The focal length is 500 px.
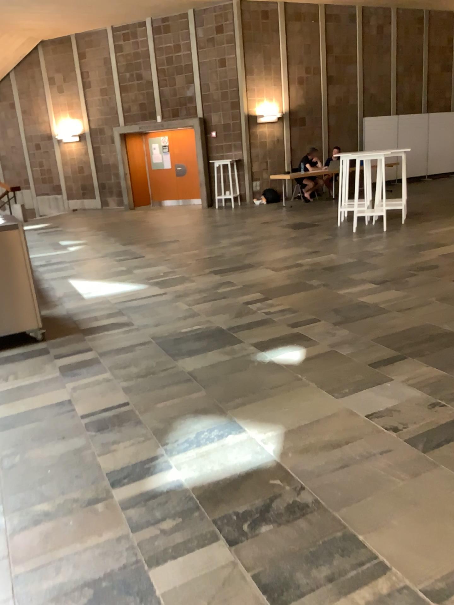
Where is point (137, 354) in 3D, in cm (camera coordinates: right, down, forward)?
(-68, 45, 385)

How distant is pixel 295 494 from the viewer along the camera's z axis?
85.5 inches

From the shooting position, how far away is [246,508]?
2.11 meters

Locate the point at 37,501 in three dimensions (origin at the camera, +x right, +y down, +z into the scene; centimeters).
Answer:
(-85, 93, 227)

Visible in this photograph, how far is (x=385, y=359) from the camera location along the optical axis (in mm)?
3377

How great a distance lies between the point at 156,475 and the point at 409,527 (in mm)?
1128

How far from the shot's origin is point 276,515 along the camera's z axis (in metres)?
2.06

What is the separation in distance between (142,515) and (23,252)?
2714 millimetres

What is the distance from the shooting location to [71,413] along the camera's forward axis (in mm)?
3035

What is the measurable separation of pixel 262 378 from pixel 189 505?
4.14ft

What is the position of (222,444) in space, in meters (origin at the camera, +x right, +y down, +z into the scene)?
(-0.02, 0.76, 2.58)

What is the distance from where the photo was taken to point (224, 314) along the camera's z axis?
4562 millimetres

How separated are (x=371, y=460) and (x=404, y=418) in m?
0.42

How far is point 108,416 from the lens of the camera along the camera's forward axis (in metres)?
2.96

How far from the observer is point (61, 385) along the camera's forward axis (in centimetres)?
343

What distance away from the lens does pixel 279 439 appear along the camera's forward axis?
258 cm

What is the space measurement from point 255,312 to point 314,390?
157cm

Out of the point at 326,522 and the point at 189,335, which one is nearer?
the point at 326,522

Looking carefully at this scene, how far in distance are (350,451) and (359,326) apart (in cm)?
172
